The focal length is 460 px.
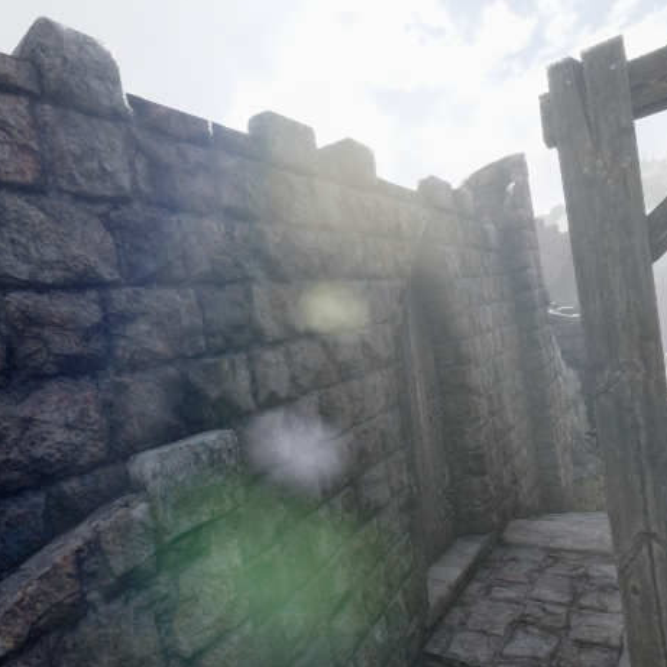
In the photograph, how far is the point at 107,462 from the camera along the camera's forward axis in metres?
2.06

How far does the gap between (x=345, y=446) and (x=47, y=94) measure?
291cm

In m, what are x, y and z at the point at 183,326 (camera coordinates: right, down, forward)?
(-0.82, -0.03, 2.51)

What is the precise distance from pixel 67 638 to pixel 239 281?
80.0 inches

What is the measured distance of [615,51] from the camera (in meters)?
2.03

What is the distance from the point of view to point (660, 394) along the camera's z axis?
2014 millimetres

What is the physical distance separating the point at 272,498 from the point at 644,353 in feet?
7.12

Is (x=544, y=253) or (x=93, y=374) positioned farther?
(x=544, y=253)

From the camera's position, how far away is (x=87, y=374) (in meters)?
2.06

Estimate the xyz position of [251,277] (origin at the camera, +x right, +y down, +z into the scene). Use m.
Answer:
(-0.54, -0.36, 3.05)

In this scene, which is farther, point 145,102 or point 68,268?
point 145,102

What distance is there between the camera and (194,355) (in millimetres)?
2545

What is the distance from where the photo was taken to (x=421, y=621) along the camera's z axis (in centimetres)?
454

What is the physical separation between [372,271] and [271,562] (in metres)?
2.67

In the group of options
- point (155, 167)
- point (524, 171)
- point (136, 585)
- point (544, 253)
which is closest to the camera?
point (136, 585)

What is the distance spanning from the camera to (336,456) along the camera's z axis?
3.62m

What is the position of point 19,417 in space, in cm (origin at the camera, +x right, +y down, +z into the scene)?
(-128, 35, 182)

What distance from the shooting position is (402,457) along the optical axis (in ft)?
14.9

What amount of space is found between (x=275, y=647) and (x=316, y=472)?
1143 mm

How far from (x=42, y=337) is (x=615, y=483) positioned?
2.63 meters

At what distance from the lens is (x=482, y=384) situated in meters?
6.65

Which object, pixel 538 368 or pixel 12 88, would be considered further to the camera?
pixel 538 368

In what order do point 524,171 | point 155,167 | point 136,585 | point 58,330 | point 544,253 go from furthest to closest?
point 544,253, point 524,171, point 155,167, point 58,330, point 136,585
